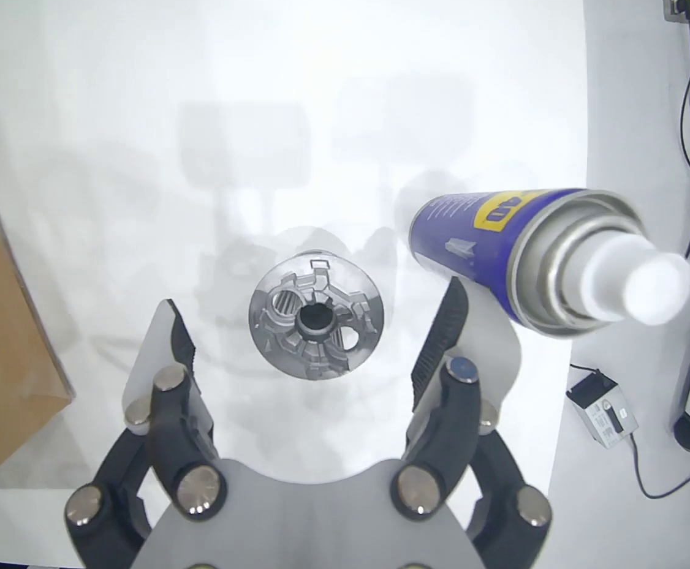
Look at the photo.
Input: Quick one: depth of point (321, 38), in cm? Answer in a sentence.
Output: The estimated depth of point (321, 38) from the camera is 13.9 centimeters.
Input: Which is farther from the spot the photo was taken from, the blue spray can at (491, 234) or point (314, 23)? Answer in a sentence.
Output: Checking the blue spray can at (491, 234) against point (314, 23), the farther from the camera turns out to be point (314, 23).
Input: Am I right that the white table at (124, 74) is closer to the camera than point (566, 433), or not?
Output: yep
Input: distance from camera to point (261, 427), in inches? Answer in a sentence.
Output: Point (261, 427) lies at roughly 8.3 inches from the camera.
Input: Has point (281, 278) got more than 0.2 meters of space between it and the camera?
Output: nope
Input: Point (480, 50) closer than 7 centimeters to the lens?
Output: nope
